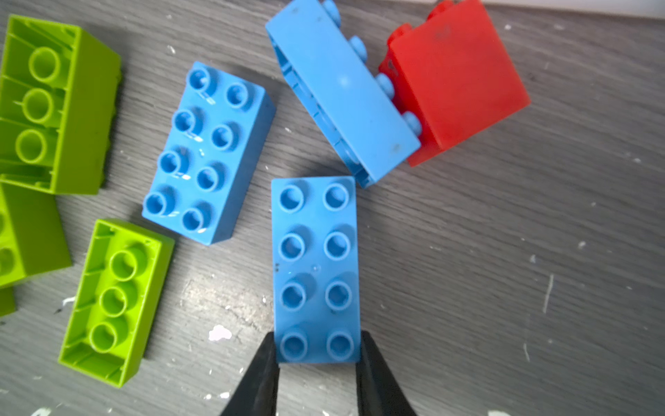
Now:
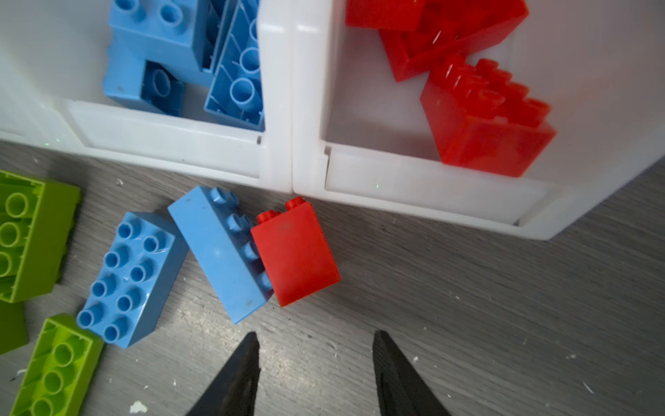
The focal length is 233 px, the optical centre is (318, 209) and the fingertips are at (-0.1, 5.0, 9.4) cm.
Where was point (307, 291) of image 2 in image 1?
[481, 124]
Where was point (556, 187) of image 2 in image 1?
out of view
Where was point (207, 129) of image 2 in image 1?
out of view
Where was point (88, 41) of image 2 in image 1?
out of view
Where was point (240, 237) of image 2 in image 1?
[369, 67]
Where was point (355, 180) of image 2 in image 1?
out of view
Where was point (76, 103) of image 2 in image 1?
out of view
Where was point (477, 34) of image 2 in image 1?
out of view
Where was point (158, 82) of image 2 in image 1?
out of view
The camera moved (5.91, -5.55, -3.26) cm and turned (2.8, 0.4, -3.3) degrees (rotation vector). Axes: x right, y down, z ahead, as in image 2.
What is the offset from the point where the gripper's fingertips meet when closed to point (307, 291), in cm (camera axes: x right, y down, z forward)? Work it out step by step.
In image 1: (481, 124)
Lens distortion: small
Corrected for the turn = (481, 124) rotated by (-2.8, -0.4, 3.3) degrees = (480, 146)
Parallax in x = 480 - 307 = 173 px
Pixels from centre = 480 - 318 = 162 px
Depth = (focal length * move right - pixels from centre * move ahead) / parallax = (233 * 5.91 - 162 * (-3.26)) / 173 = (1377.03 - (-528.12)) / 173 = 1905.15 / 173 = 11.0 cm
Right of the camera ~ -0.5 cm
Down from the camera ~ 3.6 cm
Offset = (right, down, depth) - fingertips = (-0.5, 3.6, 11.0) - (-0.1, 5.0, 9.4) = (-0.4, -1.4, 1.6) cm
Between the fingers? no
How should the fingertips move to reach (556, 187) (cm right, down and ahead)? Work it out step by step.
In image 1: out of view, so can't triangulate
Estimated depth ~ 9.1 cm
Right of the camera = (x - centre x) * depth / focal length = (556 - 318) * 9.1 / 233 = 9.3 cm
Down from the camera = (y - centre y) * depth / focal length = (187 - 209) * 9.1 / 233 = -0.9 cm
Offset = (right, down, depth) - fingertips = (9.3, -0.9, 9.1) - (-0.1, 5.0, 9.4) = (9.4, -5.9, -0.3) cm
Between the fingers? no
